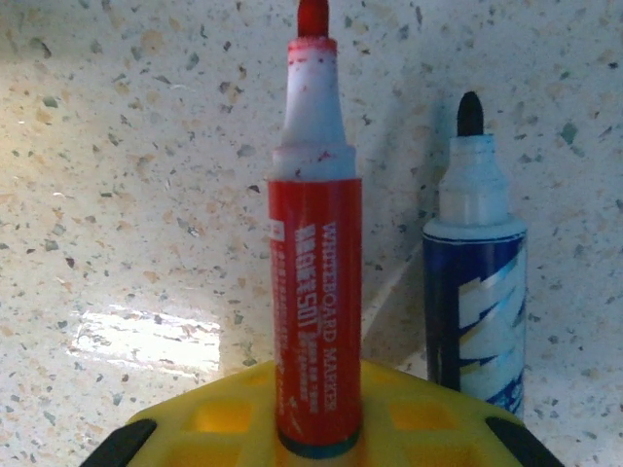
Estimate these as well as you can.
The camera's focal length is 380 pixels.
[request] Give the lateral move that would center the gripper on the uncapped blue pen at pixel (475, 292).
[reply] 2.8 centimeters right or so.
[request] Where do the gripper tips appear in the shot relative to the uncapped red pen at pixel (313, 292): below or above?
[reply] In the shot, the gripper tips are below the uncapped red pen at pixel (313, 292).
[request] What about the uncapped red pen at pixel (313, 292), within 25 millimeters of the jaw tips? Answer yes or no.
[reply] no
